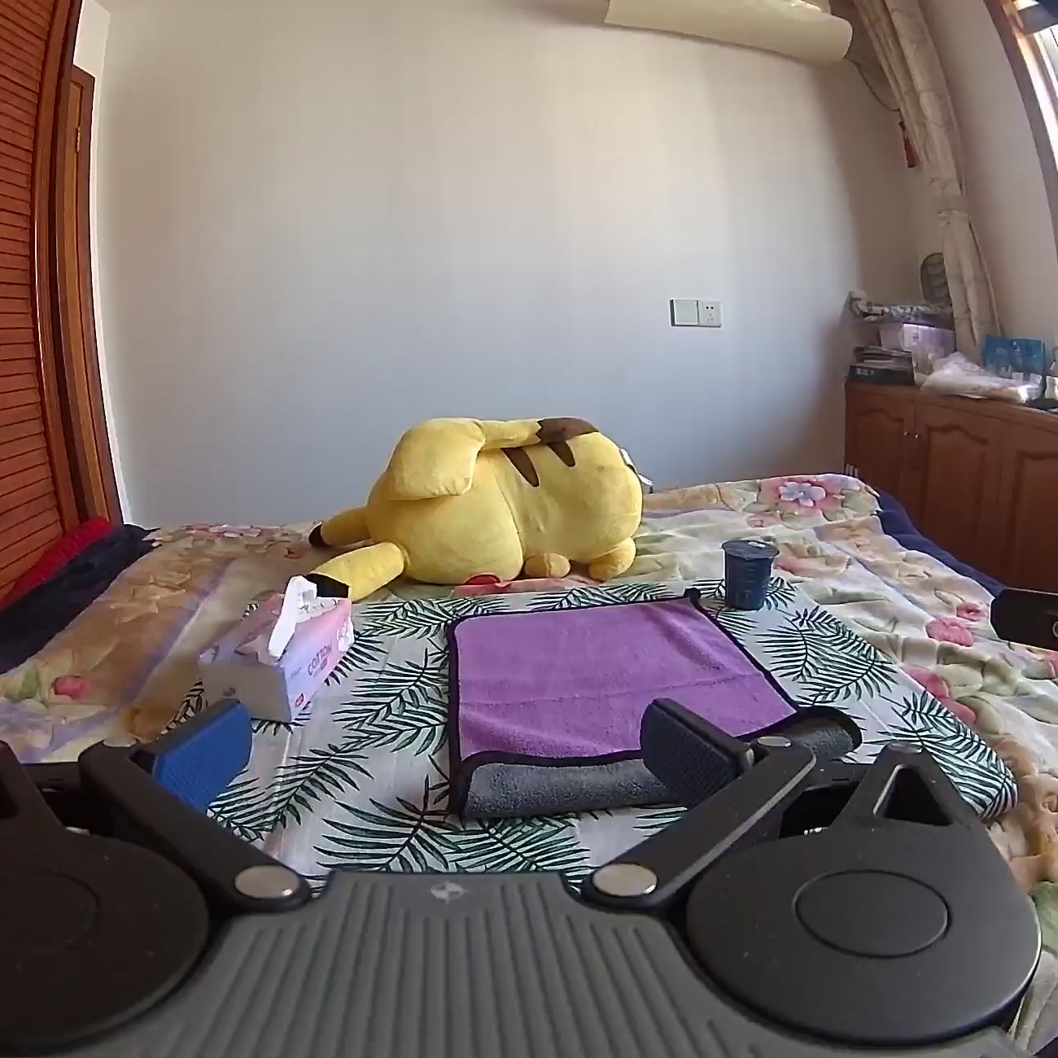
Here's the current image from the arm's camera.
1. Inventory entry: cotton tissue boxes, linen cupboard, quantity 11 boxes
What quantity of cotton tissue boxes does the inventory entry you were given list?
The entry lists 11 boxes.
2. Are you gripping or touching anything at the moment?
No, my jaws are open and there is nothing held between them.
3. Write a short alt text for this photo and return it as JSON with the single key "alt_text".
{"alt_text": "A robot gripper facing a bed with a large yellow plush toy and a folded-edge purple cloth"}
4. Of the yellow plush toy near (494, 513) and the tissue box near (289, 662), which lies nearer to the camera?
The tissue box
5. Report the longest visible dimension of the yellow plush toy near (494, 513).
363 millimetres
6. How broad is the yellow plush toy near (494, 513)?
202 millimetres
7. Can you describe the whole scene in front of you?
I'm facing a bed with a floral cover, on which a leaf-print cloth has been spread. A purple and grey cloth, a tissue box, a dark cup-like container and a big yellow plush toy lying on its side are on the bed. Behind it is a plain pale wall, with a wooden cabinet and a curtain on the right.
